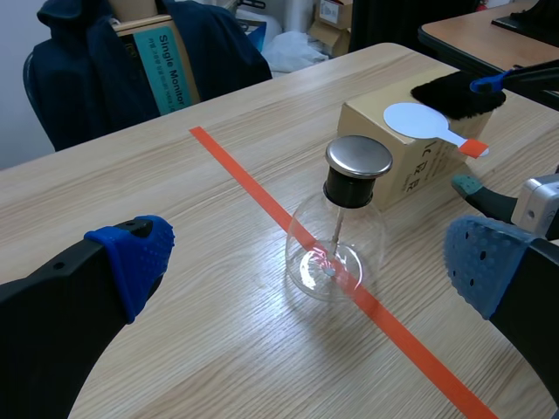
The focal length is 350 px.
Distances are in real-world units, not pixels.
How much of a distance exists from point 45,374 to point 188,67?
608 millimetres

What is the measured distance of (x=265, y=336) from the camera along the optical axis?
31.5 centimetres

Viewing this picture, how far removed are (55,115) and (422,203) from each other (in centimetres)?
56.9

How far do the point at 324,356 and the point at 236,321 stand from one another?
0.087 meters

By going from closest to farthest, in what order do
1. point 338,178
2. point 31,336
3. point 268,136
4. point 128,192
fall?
1. point 31,336
2. point 338,178
3. point 128,192
4. point 268,136

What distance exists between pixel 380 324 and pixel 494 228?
0.853ft

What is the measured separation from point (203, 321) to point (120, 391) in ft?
0.282

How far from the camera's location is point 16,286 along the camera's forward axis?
0.204 feet

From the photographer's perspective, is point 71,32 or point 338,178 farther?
point 71,32

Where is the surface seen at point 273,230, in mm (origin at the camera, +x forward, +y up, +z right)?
(398, -15, -10)

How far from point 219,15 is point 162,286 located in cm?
51.6

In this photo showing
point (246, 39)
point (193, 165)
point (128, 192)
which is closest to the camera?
point (128, 192)

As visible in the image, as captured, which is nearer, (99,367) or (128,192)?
(99,367)

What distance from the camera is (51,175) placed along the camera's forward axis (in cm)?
45.1

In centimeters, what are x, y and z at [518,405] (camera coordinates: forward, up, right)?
(28.1, -15.6, 19.5)

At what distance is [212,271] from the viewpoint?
1.175 ft

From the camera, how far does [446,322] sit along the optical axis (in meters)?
0.328

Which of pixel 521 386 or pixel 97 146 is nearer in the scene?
pixel 521 386

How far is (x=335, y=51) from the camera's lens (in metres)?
2.209

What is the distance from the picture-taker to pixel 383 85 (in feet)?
2.069

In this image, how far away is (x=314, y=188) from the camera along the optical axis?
1.457 feet

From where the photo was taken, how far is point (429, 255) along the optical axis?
0.380m

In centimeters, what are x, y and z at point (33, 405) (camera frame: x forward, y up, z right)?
(6.4, -3.6, -4.7)
